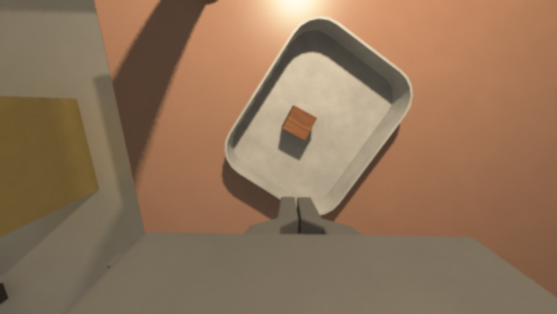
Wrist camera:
sensor-to-bin at (341, 104) distance = 47 centimeters.
sensor-to-block at (298, 122) distance = 42 centimeters.
sensor-to-spot at (103, 169) distance = 144 centimeters.
sensor-to-spot at (264, 130) distance = 47 centimeters.
sensor-to-spot at (526, 161) distance = 50 centimeters.
sensor-to-spot at (43, 1) distance = 126 centimeters.
the spot at (471, 162) camera distance = 50 centimeters.
